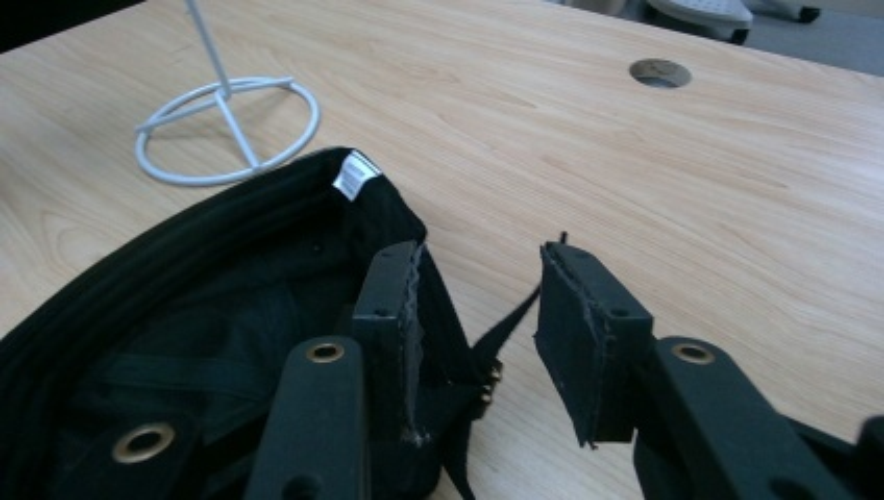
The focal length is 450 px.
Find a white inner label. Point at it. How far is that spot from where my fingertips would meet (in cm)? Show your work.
Where the fingertips would meet: pixel (477, 276), depth ≈ 11.2 cm
White inner label: pixel (357, 171), depth ≈ 20.5 cm
Ahead = object depth - fingertip depth = 20.5 - 11.2 = 9.3 cm
Right of the fingertips ≈ -4.7 cm
Down from the fingertips ≈ -4.2 cm
Total distance = sqrt(ahead^2 + right^2 + down^2) = sqrt(9.3^2 + (-4.7)^2 + (-4.2)^2) = 11.2 cm
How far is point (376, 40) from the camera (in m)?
0.437
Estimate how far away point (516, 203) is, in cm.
28.4
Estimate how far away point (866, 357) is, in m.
0.209
